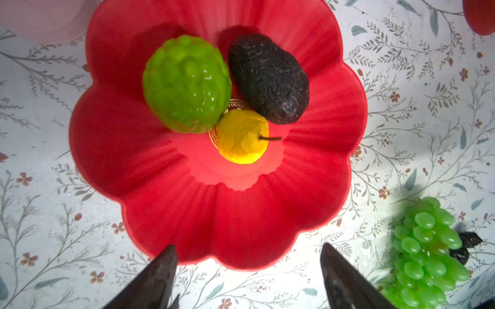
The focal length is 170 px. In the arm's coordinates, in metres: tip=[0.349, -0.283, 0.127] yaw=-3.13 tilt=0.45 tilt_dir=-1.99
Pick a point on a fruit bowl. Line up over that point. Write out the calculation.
Fruit bowl: pixel (232, 213)
Where the gripper would land: (227, 196)
Gap right in the image ≈ 0.005 m
Gap up in the image ≈ -0.015 m
Image right, in the arm's axes = (cos(yaw), sin(yaw)) = (cos(-3.13), sin(-3.13)) = (-1.000, -0.012)
Image up, in the arm's axes = (-sin(yaw), cos(yaw)) = (0.012, -1.000)
Move = gap right · image right + gap up · image up = 0.005 · (-1.000, -0.012) + (-0.015) · (0.012, -1.000) = (-0.005, 0.015) m
Goal = tip + move = (0.349, -0.283) + (-0.005, 0.015) = (0.344, -0.268) m
Distance to move = √((-0.005)² + 0.015²) = 0.016 m
Lined up already (within 0.02 m)? 0.016 < 0.02, so yes
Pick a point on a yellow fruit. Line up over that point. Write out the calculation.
Yellow fruit: pixel (241, 126)
Where the gripper would land: (227, 196)
Gap right in the image ≈ 0.008 m
Gap up in the image ≈ 0.071 m
Image right, in the arm's axes = (cos(yaw), sin(yaw)) = (cos(-3.13), sin(-3.13)) = (-1.000, -0.012)
Image up, in the arm's axes = (-sin(yaw), cos(yaw)) = (0.012, -1.000)
Move = gap right · image right + gap up · image up = 0.008 · (-1.000, -0.012) + 0.071 · (0.012, -1.000) = (-0.007, -0.071) m
Goal = tip + move = (0.349, -0.283) + (-0.007, -0.071) = (0.342, -0.354) m
Distance to move = √((-0.007)² + (-0.071)²) = 0.071 m
Lined up already (within 0.02 m)? 0.071 ≥ 0.02, so no
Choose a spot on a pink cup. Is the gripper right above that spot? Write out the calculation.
Pink cup: pixel (47, 22)
Where the gripper would land: (227, 196)
Gap right in the image ≈ -0.144 m
Gap up in the image ≈ 0.148 m
Image right, in the arm's axes = (cos(yaw), sin(yaw)) = (cos(-3.13), sin(-3.13)) = (-1.000, -0.012)
Image up, in the arm's axes = (-sin(yaw), cos(yaw)) = (0.012, -1.000)
Move = gap right · image right + gap up · image up = -0.144 · (-1.000, -0.012) + 0.148 · (0.012, -1.000) = (0.146, -0.146) m
Goal = tip + move = (0.349, -0.283) + (0.146, -0.146) = (0.495, -0.429) m
Distance to move = √(0.146² + (-0.146)²) = 0.206 m
Lined up (within 0.02 m)? 0.206 ≥ 0.02, so no
